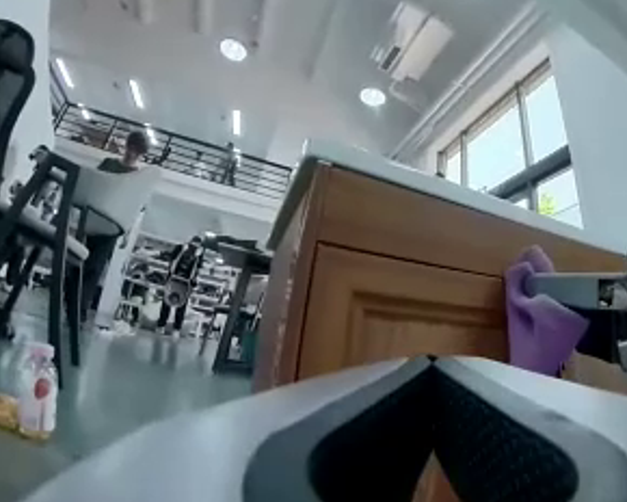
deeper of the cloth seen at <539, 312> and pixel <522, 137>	Pixel <522, 137>.
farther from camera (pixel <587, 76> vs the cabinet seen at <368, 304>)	Pixel <587, 76>.
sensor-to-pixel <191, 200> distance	6.46 m.
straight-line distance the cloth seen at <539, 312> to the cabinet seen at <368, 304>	0.16 m.
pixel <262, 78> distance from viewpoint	7.54 m.
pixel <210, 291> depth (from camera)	6.47 m.
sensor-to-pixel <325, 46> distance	6.30 m.
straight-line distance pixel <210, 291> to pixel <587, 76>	6.95 m.
